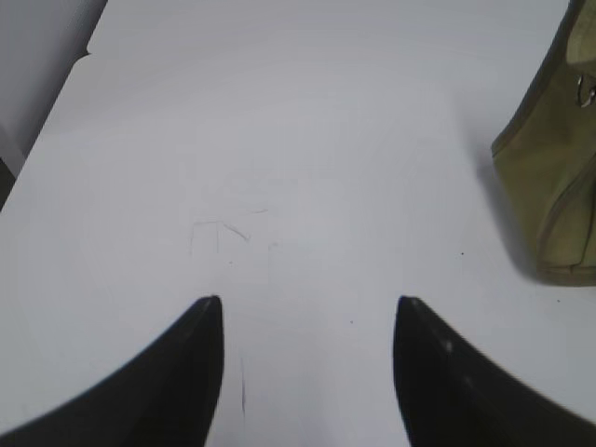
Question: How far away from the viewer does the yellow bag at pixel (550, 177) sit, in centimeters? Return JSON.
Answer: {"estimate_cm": 39.1}

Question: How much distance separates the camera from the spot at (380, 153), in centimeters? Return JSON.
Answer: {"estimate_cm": 52.1}

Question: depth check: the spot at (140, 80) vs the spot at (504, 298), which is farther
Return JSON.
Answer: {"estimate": "spot at (140, 80)"}

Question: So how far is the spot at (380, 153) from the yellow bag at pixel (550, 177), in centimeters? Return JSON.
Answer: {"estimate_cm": 18.1}

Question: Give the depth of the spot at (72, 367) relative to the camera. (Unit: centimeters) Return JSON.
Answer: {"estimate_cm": 37.6}

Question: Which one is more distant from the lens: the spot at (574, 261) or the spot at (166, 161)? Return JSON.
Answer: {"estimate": "spot at (166, 161)"}

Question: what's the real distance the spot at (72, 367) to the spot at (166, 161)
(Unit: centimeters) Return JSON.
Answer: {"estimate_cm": 24.6}

